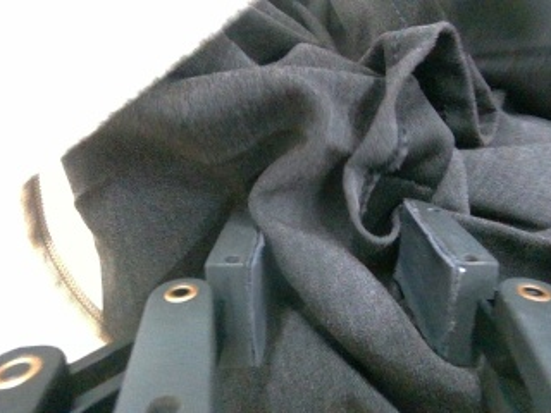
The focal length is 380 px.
The 3D distance between pixel (359, 191) and pixel (433, 269) comes to 1 in.
Of pixel (433, 269) and pixel (393, 210), the more remote from the camera is pixel (393, 210).
The camera is separated from pixel (255, 231) by 3 in.
Relative to the camera, pixel (252, 257) sits at a depth of 3 in.
